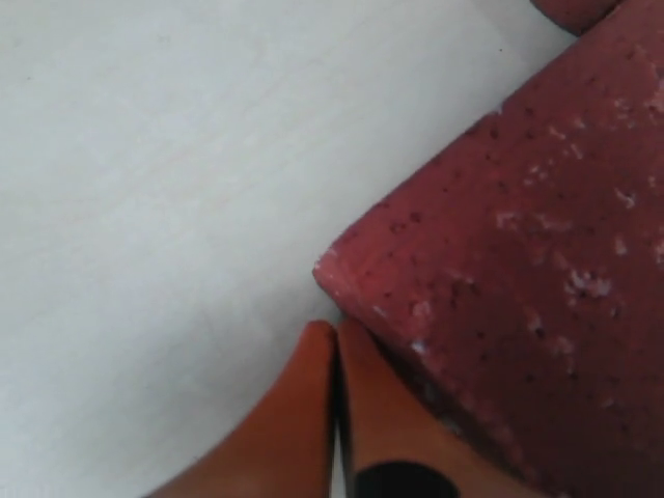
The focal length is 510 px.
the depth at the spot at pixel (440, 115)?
Somewhere near 6.0 inches.
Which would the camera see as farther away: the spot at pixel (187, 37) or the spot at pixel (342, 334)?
Probably the spot at pixel (187, 37).
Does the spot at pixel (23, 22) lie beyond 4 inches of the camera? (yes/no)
Yes
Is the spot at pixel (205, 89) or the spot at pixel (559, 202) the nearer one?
The nearer one is the spot at pixel (559, 202).
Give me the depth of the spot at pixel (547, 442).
About 3.8 inches from the camera.
